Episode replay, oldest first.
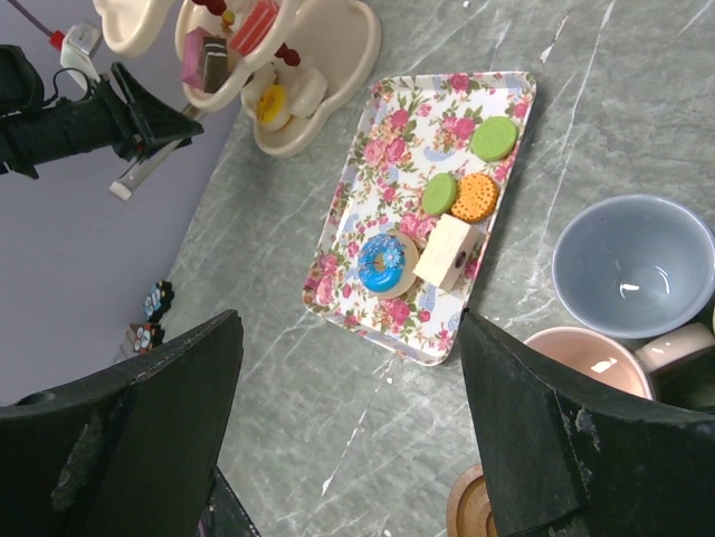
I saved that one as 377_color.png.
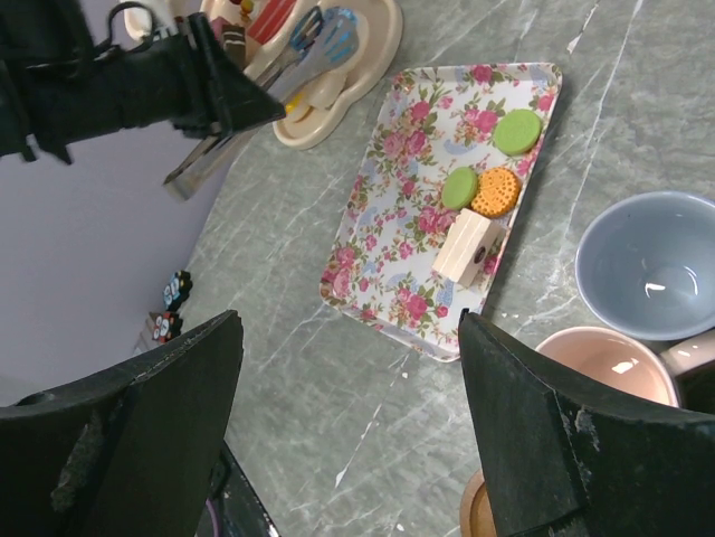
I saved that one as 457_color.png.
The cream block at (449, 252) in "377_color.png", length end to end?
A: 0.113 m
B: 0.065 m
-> B: 0.065 m
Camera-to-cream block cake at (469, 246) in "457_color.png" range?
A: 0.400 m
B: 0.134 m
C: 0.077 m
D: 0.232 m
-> A: 0.400 m
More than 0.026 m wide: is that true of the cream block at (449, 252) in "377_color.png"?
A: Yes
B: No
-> A: Yes
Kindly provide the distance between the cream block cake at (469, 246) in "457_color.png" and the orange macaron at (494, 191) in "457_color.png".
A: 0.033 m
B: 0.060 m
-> B: 0.060 m
